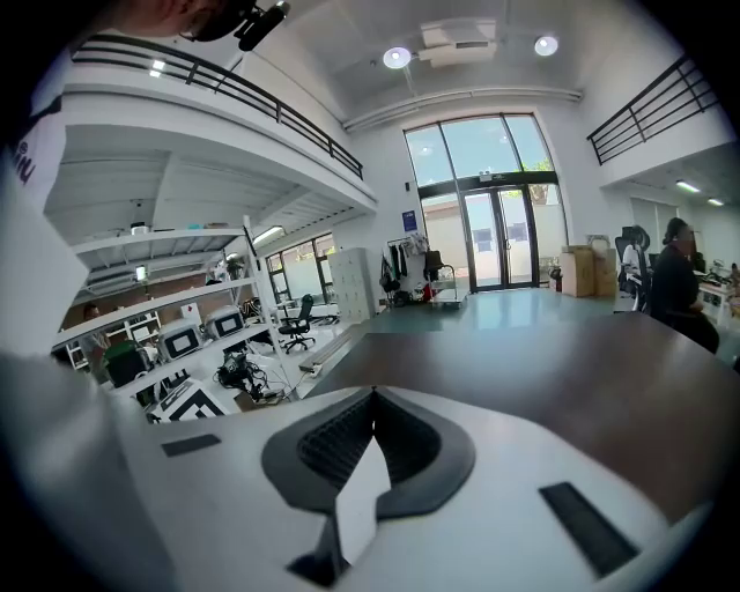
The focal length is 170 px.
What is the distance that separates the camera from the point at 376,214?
13.788 feet

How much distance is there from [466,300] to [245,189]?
4823 mm

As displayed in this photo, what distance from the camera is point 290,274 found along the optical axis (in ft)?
18.958

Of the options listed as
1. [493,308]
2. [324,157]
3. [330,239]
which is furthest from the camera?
[330,239]

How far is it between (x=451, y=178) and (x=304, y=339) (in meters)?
5.141

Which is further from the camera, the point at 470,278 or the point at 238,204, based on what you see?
the point at 470,278

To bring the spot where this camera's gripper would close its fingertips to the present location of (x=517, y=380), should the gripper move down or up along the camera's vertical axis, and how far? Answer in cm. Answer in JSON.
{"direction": "down", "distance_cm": 14.9}

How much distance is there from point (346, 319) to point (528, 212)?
18.240ft

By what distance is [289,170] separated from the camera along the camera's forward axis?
68.10 inches

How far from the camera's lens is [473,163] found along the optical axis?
3.316m

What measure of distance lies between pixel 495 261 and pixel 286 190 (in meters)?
4.836

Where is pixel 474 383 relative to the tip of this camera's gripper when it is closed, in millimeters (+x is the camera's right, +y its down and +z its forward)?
(258, 160, 273)

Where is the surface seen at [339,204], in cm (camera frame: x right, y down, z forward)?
(-83.7, -224.7, 378.4)

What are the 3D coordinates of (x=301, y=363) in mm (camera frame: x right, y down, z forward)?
(-1224, 1078, 2680)

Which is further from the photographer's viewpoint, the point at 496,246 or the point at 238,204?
the point at 496,246

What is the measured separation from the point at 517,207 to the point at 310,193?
15.237 feet

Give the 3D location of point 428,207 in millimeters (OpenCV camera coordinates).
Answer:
(1349, -2303, 3994)

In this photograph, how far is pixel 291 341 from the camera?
3492mm

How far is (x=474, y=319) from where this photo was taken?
2620 mm

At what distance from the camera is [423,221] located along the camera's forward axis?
3.942 metres

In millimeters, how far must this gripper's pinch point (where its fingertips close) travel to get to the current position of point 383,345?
610

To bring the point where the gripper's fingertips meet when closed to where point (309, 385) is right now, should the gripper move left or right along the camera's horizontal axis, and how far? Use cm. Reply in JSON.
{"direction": "left", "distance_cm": 80.9}

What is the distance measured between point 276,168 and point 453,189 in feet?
12.716

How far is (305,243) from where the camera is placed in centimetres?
529.9

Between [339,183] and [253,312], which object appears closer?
[339,183]

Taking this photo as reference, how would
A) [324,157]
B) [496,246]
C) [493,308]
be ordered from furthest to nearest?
[496,246]
[493,308]
[324,157]

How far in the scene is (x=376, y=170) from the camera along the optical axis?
3902 mm
